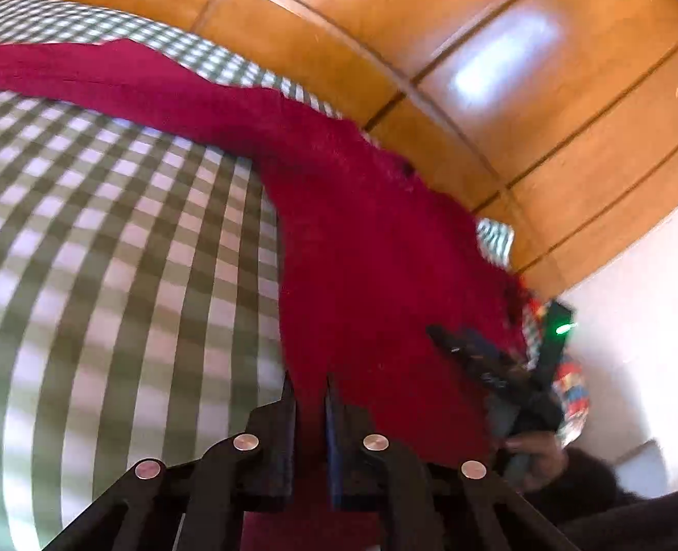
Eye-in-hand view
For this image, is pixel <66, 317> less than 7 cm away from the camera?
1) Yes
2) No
2) No

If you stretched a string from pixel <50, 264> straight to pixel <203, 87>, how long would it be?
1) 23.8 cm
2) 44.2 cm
1) 23.8 cm

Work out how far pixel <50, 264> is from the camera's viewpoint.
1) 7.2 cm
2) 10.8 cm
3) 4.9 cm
2) 10.8 cm

